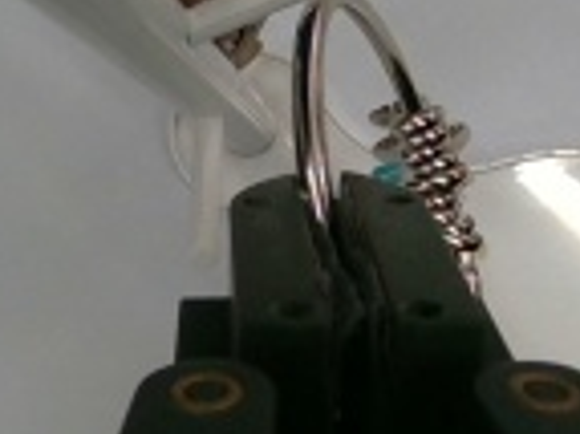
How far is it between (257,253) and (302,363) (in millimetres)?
17

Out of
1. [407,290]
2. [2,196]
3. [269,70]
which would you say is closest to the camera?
[407,290]

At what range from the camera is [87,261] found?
1.087ft

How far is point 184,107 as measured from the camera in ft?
0.771

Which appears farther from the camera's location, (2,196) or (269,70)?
(2,196)

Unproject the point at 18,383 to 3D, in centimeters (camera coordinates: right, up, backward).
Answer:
(-10.4, -6.3, -33.3)

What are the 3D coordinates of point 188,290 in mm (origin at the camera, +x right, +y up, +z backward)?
(-38, -27, -325)

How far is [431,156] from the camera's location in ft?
0.575

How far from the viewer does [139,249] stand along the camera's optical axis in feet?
1.078

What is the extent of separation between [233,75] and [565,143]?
0.129 metres

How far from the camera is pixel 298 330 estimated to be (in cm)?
8.0

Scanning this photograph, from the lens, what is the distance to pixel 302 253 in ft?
0.307

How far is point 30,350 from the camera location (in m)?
0.333

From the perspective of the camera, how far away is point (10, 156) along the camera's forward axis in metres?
0.338

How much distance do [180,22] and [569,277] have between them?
0.570 feet

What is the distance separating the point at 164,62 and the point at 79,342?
170mm

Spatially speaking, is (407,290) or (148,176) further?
(148,176)

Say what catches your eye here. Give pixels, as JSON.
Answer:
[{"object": "metal key ring", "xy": [342, 87]}]
